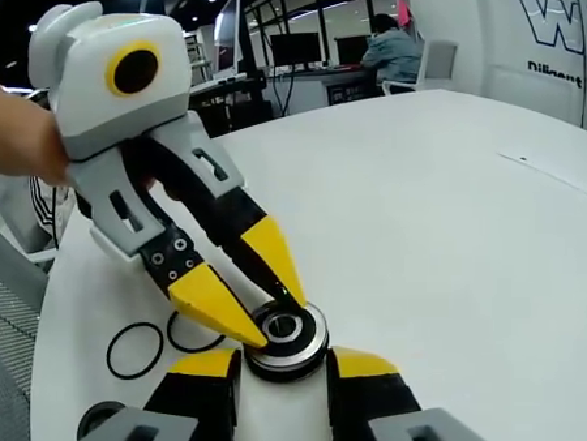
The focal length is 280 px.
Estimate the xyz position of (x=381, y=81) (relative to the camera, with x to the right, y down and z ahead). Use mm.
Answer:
(637, -975, 1715)

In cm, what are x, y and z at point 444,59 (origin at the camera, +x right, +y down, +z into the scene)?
(100.5, -104.1, 138.9)

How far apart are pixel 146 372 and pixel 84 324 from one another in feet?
0.263

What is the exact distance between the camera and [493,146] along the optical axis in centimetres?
33.9

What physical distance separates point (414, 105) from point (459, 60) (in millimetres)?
1473

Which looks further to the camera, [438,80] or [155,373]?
[438,80]

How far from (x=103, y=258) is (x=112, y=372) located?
0.461ft

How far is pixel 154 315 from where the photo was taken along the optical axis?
0.526 feet

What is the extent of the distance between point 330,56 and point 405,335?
12.827 feet

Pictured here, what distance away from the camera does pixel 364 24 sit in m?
2.724

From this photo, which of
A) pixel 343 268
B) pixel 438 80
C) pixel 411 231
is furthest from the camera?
pixel 438 80

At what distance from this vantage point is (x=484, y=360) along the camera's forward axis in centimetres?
10.2

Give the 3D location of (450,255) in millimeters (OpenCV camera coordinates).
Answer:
(111, 24, 172)

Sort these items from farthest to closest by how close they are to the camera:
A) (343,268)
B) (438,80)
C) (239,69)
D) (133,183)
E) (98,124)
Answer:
1. (438,80)
2. (239,69)
3. (343,268)
4. (133,183)
5. (98,124)

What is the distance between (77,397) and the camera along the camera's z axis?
101 mm

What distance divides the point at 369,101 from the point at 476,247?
0.604 m

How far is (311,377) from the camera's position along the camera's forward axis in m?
0.117

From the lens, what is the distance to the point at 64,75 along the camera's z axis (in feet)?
0.242

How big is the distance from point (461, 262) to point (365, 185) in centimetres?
13.4

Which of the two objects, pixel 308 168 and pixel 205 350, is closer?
pixel 205 350

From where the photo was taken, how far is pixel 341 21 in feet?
9.638

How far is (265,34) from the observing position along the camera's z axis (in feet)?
12.017

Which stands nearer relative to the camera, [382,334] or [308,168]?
[382,334]
